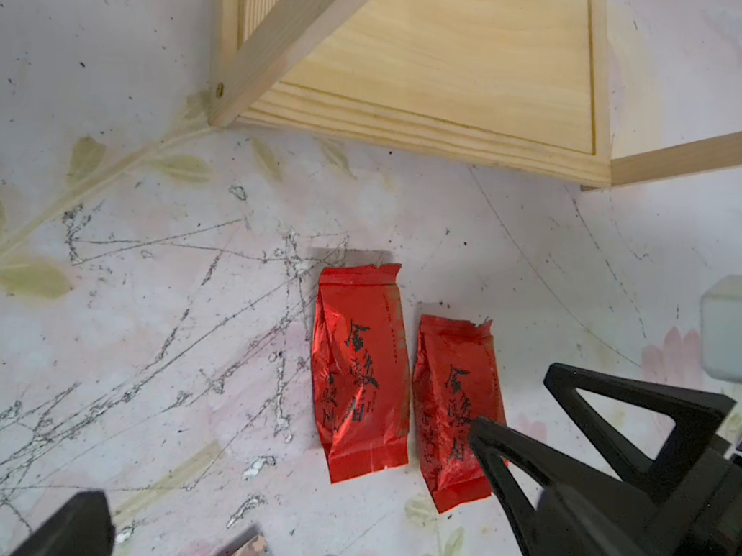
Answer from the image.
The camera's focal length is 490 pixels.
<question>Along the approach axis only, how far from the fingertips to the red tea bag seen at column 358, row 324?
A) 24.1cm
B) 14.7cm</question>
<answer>B) 14.7cm</answer>
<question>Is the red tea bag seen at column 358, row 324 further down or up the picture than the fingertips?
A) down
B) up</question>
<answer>B) up</answer>
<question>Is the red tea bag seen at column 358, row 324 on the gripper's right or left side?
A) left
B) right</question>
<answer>B) right</answer>
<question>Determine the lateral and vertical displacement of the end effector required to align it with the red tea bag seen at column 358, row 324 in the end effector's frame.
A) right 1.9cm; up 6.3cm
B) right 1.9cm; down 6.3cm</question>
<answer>B) right 1.9cm; down 6.3cm</answer>
